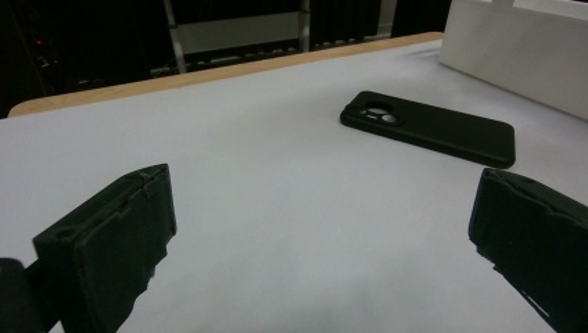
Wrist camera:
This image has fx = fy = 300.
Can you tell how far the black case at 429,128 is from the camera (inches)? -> approx. 11.6 inches
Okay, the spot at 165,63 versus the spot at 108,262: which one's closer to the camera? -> the spot at 108,262
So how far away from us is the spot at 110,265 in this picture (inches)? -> approx. 2.4 inches
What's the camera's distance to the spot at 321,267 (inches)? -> approx. 7.3 inches
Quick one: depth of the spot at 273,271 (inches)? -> approx. 7.2 inches
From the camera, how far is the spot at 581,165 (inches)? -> approx. 10.5 inches
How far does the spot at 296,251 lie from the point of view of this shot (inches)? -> approx. 7.6 inches
